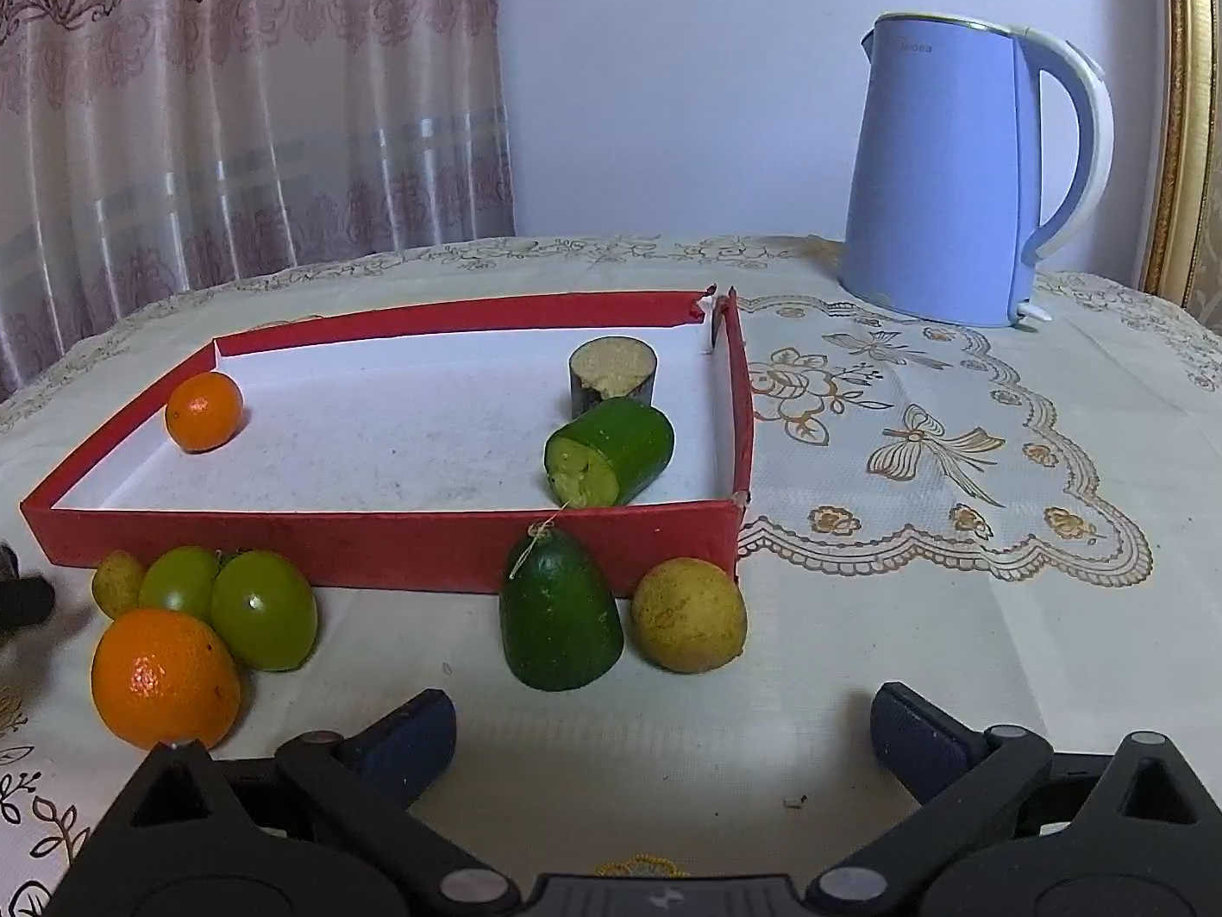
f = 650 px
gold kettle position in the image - not in this picture
tray pixel - column 395, row 546
pixel of the blue kettle - column 955, row 175
embroidered cloth position in the image - column 973, row 451
the green half fruit near column 560, row 624 length estimate - 0.04 m
